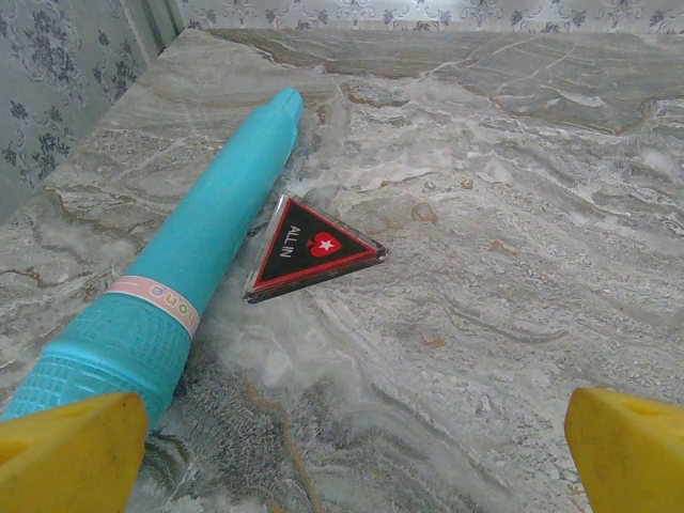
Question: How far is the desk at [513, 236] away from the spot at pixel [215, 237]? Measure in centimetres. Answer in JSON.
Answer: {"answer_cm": 14.2}

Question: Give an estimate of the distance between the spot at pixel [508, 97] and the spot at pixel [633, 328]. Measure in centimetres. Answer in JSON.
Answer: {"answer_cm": 18.1}

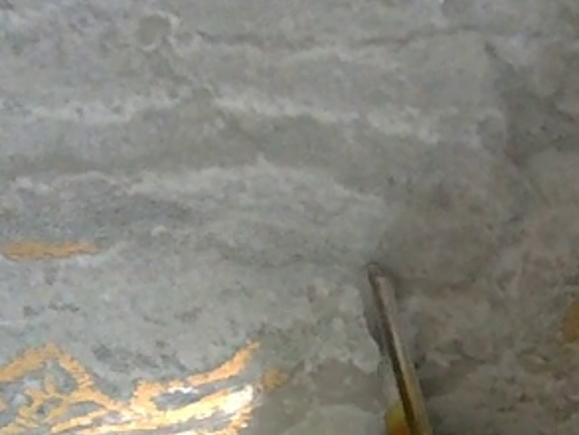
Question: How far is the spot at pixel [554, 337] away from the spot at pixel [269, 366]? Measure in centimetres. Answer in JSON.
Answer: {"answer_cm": 3.4}

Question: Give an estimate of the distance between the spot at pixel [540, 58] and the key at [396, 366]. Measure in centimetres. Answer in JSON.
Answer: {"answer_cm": 3.9}

